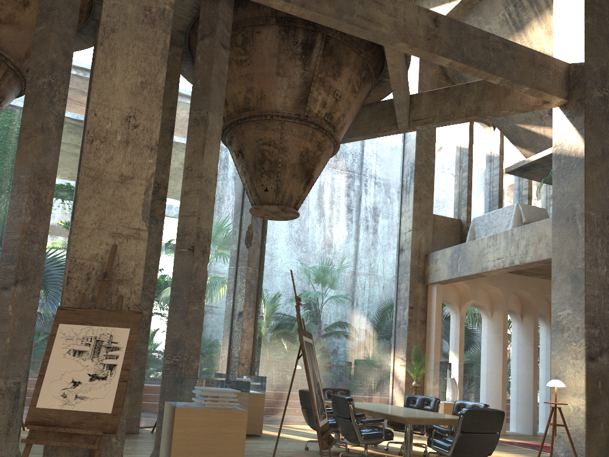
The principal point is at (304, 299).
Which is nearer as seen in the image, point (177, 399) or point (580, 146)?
point (580, 146)

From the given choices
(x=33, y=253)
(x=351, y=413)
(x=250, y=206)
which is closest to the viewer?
(x=33, y=253)

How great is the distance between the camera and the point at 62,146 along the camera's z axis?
42.4 m

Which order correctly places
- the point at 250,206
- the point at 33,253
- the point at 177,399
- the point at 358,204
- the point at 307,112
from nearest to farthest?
the point at 33,253 → the point at 307,112 → the point at 250,206 → the point at 177,399 → the point at 358,204

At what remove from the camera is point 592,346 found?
760cm

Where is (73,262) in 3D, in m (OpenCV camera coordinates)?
(-1.99, -0.31, 4.49)

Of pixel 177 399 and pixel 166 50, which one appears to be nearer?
pixel 166 50

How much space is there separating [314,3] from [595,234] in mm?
5212

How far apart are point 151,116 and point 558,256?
6408 millimetres

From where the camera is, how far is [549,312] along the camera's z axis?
13602 millimetres

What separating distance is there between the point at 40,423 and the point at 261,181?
5251 mm

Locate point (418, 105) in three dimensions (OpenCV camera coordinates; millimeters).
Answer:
(2083, -3540, 9561)

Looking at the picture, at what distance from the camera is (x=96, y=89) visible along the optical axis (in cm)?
470

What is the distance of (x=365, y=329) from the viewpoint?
5426 cm

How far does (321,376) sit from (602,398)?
39781 millimetres

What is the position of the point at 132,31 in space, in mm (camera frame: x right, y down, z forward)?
(-1607, -2495, 4879)

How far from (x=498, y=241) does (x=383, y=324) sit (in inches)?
1716

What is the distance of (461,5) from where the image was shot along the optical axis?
37.9ft

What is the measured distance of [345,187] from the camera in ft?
179

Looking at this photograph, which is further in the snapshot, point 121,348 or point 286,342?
point 286,342

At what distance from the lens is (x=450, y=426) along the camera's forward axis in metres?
6.77

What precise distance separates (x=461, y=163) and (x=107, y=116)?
10.3 metres

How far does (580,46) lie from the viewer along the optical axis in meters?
8.25
